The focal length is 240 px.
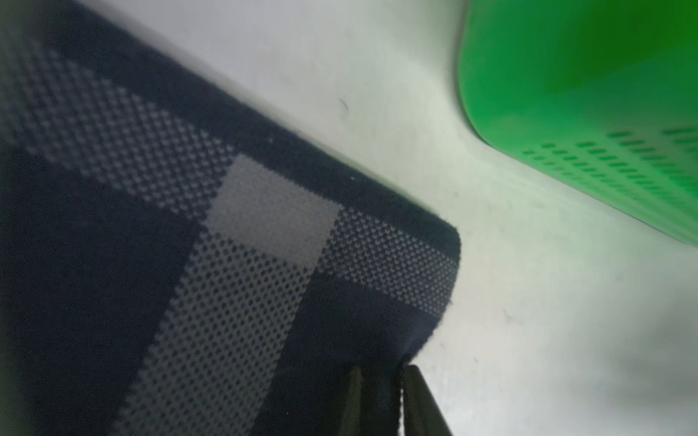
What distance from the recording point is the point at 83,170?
0.067 m

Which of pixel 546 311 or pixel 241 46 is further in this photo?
pixel 546 311

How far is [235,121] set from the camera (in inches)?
3.26

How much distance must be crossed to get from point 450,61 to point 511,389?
0.160 meters

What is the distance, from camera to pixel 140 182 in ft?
0.237

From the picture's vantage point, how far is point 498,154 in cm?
12.5

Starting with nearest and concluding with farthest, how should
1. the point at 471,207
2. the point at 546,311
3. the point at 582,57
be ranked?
the point at 582,57 → the point at 471,207 → the point at 546,311

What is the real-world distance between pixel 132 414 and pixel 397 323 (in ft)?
0.302

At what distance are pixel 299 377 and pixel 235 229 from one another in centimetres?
5.5

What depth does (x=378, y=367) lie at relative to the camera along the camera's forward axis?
96mm

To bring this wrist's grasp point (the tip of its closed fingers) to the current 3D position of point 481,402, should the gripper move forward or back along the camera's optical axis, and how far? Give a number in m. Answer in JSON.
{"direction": "forward", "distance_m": 0.029}

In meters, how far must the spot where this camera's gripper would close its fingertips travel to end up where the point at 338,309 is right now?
0.021

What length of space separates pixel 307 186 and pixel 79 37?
71mm

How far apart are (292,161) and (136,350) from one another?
0.074 metres

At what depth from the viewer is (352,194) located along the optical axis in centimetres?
9.7

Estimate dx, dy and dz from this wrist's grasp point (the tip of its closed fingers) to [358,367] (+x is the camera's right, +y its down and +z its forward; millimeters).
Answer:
(0, -3, -8)

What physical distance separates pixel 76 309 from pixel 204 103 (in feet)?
0.221

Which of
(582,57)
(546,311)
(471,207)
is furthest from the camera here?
(546,311)

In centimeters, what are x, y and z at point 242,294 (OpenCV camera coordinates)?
(-4.0, 2.3, 8.5)

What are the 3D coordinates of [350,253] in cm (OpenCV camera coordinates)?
(-0.3, 1.1, 9.7)

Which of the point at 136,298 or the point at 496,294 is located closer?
the point at 136,298

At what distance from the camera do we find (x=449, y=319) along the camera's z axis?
0.115m

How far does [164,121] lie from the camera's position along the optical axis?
74 millimetres

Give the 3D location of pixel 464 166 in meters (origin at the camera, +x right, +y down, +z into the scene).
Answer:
(0.051, -0.026, 0.117)

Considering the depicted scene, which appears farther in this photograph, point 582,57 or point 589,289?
point 589,289

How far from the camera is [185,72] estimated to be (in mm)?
76

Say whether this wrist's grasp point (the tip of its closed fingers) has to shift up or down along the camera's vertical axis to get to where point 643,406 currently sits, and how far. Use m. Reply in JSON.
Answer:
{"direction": "down", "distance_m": 0.078}
